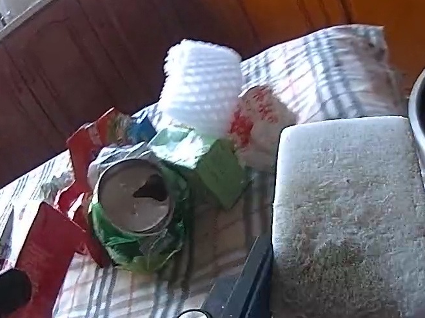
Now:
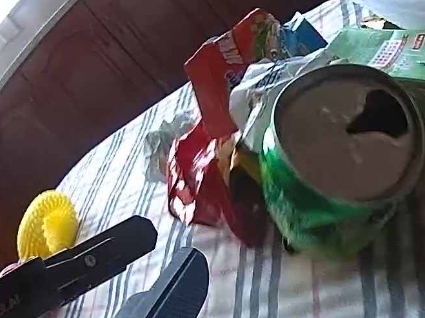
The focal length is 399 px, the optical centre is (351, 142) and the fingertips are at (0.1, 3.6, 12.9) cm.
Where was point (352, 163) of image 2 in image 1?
[133, 213]
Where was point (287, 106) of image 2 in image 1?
[107, 180]
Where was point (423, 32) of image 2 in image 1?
[203, 135]
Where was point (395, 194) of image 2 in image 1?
[154, 231]
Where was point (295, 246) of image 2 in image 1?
[116, 261]
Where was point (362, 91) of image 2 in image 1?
[146, 174]
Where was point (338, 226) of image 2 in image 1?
[139, 251]
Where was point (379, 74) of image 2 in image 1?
[156, 165]
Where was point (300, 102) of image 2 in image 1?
[113, 178]
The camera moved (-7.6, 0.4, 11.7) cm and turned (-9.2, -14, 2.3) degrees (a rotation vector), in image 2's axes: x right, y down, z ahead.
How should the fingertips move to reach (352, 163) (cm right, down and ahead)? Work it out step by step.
Same point in image 1: (133, 213)
Lens distortion: too large to triangulate
Estimated depth ≈ 12.9 cm
Right of the camera = (x − centre x) × depth ÷ focal length = (352 − 351) × 12.9 ÷ 399 = 0.0 cm
Down from the camera = (y − centre y) × depth ÷ focal length = (163 − 142) × 12.9 ÷ 399 = 0.7 cm
From the fingertips = (right, down, depth) − fingertips = (0.0, 0.7, 12.9) − (0.1, 3.6, 12.9) = (-0.1, -2.9, 0.0) cm
Between the fingers? no
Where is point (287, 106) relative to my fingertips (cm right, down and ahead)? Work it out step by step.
Same point in image 1: (107, 180)
Lens distortion: too large to triangulate
Estimated depth ≈ 13.2 cm
Right of the camera = (x − centre x) × depth ÷ focal length = (287 − 351) × 13.2 ÷ 399 = -2.1 cm
Down from the camera = (y − centre y) × depth ÷ focal length = (106 − 142) × 13.2 ÷ 399 = -1.2 cm
From the fingertips = (right, down, depth) − fingertips = (-2.1, -1.2, 13.2) − (0.1, 3.6, 12.9) = (-2.2, -4.8, 0.3) cm
Between the fingers? no
